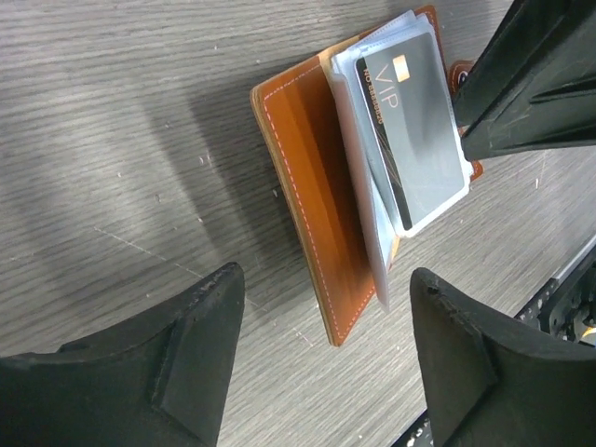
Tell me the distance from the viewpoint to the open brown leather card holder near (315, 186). 14.1 centimetres
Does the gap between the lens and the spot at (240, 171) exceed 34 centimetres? No
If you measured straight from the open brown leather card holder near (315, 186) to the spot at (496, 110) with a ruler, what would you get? 9.1 centimetres
